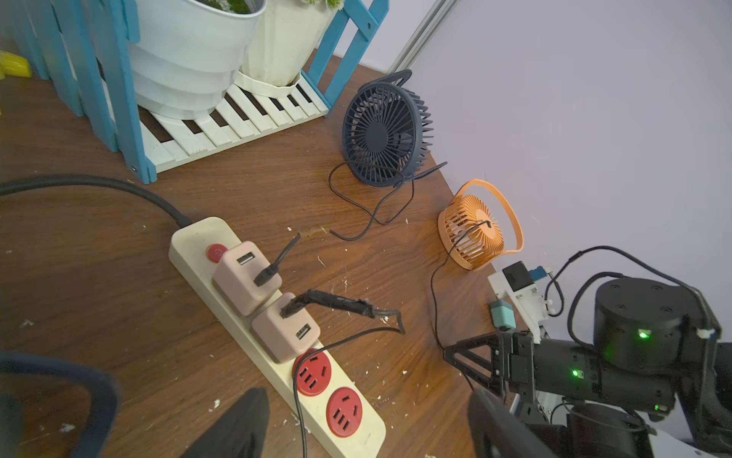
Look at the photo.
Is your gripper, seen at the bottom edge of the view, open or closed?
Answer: It is open, with its fingers spread apart.
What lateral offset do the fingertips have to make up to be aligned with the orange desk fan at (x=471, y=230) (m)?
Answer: Right 0.191 m
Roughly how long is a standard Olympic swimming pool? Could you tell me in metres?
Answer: 50 metres
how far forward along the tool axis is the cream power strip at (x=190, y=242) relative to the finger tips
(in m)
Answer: Around 0.130 m
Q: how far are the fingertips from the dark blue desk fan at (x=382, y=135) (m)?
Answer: Around 0.343 m
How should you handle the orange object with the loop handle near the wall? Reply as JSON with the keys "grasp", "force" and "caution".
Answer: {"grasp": "by the loop handle", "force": "gentle", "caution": "avoid pulling on the attached cable"}
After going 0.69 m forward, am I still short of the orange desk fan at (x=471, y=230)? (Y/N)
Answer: N
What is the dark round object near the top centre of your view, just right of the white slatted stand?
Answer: A small dark blue fan
